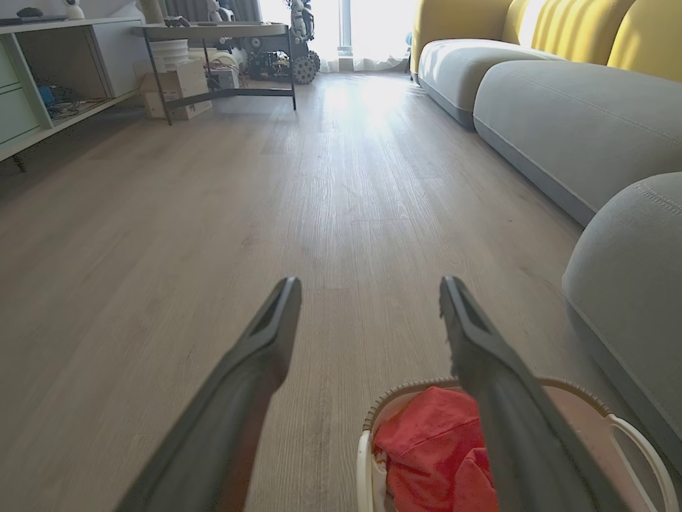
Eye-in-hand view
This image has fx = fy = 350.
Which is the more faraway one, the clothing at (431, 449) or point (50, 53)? point (50, 53)
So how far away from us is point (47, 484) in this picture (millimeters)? approximately 520 millimeters
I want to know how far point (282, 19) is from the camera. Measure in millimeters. approximately 3276 millimeters
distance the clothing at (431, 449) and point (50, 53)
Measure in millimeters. approximately 2283 millimeters
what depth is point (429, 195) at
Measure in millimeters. approximately 1194 millimeters
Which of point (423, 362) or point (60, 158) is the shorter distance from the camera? point (423, 362)
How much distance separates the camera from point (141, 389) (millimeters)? approximately 641 millimeters
